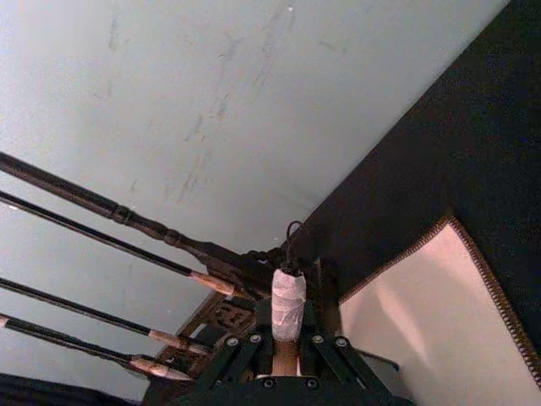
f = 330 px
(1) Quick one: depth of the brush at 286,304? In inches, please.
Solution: Approximately 5.2in
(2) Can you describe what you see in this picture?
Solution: My black gripper is holding a thin item with a pale wrapped section and a loop at its end, beside a dark carved wooden frame with slim dark rods, near a pale wall and a light mat on a black surface.
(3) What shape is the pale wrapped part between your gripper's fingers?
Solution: It is roughly cylindrical.
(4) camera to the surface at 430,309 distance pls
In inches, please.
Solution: Approximately 8.5in
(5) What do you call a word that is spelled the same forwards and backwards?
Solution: A palindrome
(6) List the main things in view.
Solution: Gripper, pale wrapped item, carved wooden frame, dark rods, light mat, black surface, wall
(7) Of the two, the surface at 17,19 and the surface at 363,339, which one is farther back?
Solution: The surface at 17,19
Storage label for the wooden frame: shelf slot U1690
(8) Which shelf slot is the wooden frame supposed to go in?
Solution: The wooden frame goes in shelf slot U1690.
